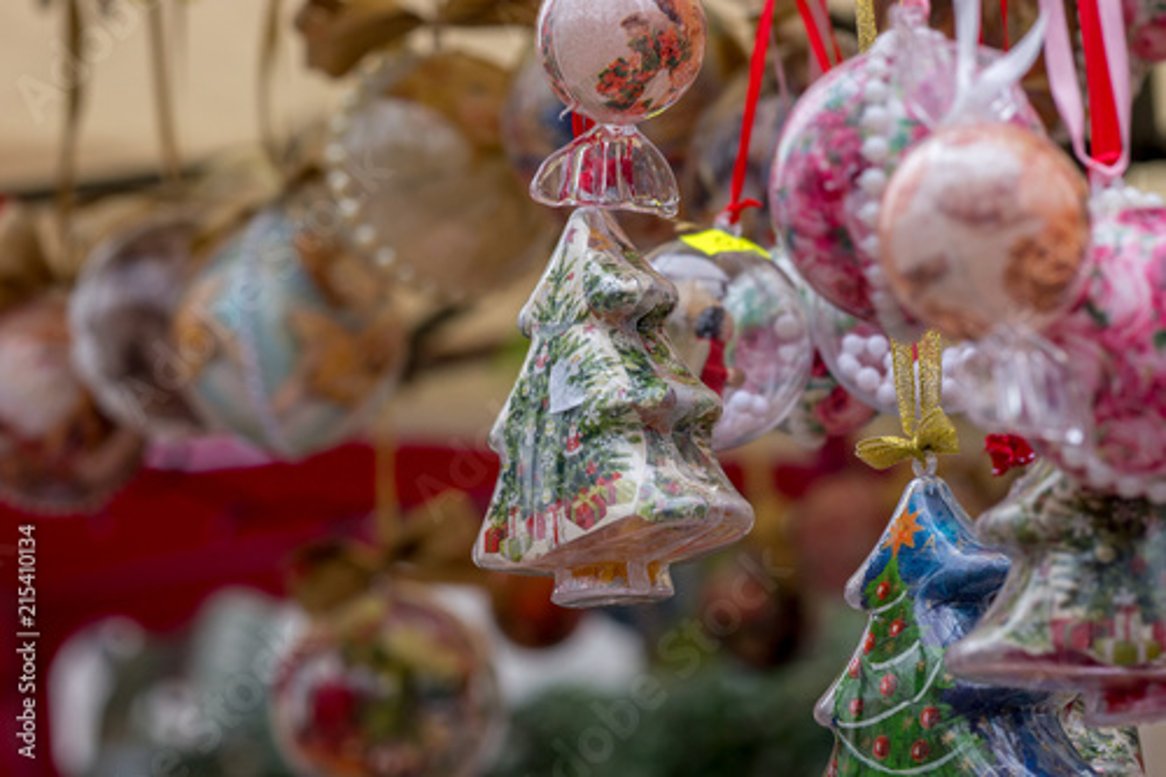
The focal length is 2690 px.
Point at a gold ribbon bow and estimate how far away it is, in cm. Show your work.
Pixel: (929, 409)
Endpoints: (903, 460), (933, 332)
Span in pixels = √((933 − 903)² + (460 − 332)²) = 131 px
Real span ≈ 3.4 cm
Depth = focal length × real span ÷ span in pixels = 2690 × 3.4 ÷ 131 = 69.8 cm
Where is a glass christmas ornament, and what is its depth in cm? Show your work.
Pixel: (605, 432)
Endpoints: (595, 208), (609, 600)
Span in pixels = √((609 − 595)² + (600 − 208)²) = 392 px
Real span ≈ 9.7 cm
Depth = focal length × real span ÷ span in pixels = 2690 × 9.7 ÷ 392 = 66.6 cm
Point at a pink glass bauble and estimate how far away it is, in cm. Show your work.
Pixel: (864, 162)
Endpoints: (815, 288), (917, 24)
Span in pixels = √((917 − 815)² + (288 − 24)²) = 283 px
Real span ≈ 6.4 cm
Depth = focal length × real span ÷ span in pixels = 2690 × 6.4 ÷ 283 = 60.8 cm
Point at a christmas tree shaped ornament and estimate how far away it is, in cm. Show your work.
Pixel: (924, 624)
Endpoints: (896, 344), (947, 773)
Span in pixels = √((947 − 896)² + (773 − 344)²) = 432 px
Real span ≈ 10.8 cm
Depth = focal length × real span ÷ span in pixels = 2690 × 10.8 ÷ 432 = 67.3 cm
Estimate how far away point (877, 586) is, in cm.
68.4
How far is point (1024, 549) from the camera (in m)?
0.60
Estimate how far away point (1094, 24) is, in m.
0.63
